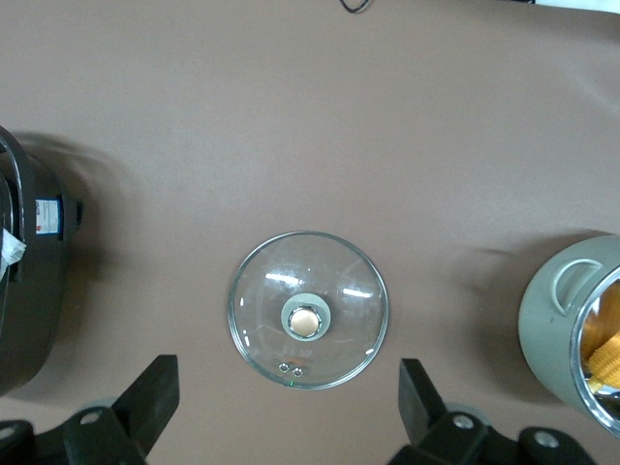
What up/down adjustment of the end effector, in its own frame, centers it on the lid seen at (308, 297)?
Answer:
down: 0.06m
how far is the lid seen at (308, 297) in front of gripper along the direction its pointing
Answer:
around 0.37m
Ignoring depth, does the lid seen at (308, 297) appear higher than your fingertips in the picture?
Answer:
yes
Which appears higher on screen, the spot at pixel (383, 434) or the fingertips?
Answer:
the fingertips
